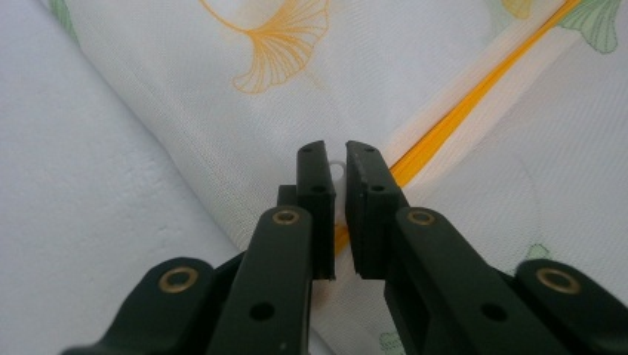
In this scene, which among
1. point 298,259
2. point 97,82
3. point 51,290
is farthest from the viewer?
point 97,82

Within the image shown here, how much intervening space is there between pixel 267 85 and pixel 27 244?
108 mm

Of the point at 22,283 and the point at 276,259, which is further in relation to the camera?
the point at 22,283

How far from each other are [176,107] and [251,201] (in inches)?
2.03

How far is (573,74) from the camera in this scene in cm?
12.9

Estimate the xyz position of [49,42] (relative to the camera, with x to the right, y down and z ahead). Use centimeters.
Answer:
(-11.7, -6.0, 14.1)

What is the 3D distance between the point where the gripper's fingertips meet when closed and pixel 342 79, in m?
0.05

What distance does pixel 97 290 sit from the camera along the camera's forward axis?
114 mm

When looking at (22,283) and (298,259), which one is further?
(22,283)

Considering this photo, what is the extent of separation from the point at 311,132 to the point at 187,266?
7.7 centimetres

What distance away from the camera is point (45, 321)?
0.366 feet

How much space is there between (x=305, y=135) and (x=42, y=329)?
0.379 ft

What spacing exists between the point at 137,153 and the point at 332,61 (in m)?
0.09

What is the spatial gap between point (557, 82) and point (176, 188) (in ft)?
0.52

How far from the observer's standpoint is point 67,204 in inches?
4.75

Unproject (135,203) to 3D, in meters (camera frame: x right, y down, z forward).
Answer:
(-0.068, 0.010, 0.122)

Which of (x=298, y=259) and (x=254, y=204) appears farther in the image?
(x=254, y=204)

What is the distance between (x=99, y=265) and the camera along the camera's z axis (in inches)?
4.58

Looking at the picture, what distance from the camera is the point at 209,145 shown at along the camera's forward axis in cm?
12.9

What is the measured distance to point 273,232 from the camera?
7.1 centimetres

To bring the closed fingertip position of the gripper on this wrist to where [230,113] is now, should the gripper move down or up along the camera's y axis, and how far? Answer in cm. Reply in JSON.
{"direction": "up", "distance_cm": 2.2}

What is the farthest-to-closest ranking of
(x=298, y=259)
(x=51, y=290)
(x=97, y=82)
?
(x=97, y=82)
(x=51, y=290)
(x=298, y=259)

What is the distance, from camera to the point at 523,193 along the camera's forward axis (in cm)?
11.7

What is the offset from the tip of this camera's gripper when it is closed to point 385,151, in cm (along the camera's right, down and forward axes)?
(2.2, -0.5, 1.4)

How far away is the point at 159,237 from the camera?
11.9 centimetres

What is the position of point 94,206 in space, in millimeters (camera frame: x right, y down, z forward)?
(-83, 11, 121)

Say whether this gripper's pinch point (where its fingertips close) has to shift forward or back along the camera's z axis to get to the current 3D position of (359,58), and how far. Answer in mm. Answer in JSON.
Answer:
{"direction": "forward", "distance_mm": 33}
